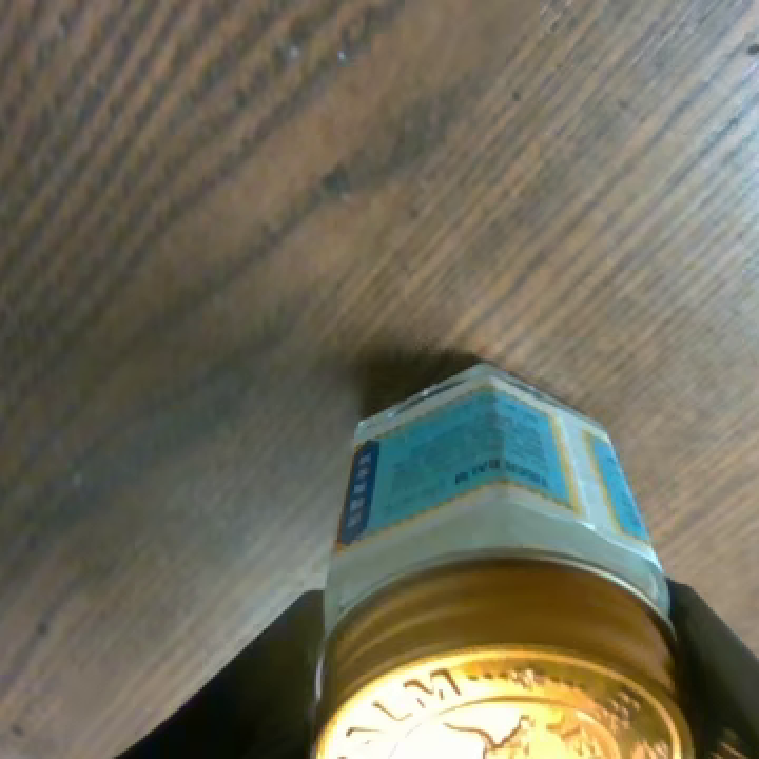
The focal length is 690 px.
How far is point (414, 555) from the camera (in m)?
0.076
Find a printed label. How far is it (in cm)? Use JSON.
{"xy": [479, 443], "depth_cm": 8.8}
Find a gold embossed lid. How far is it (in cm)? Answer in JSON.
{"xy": [502, 663], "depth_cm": 6.6}
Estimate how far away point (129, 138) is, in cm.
8.7
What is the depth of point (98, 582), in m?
0.122
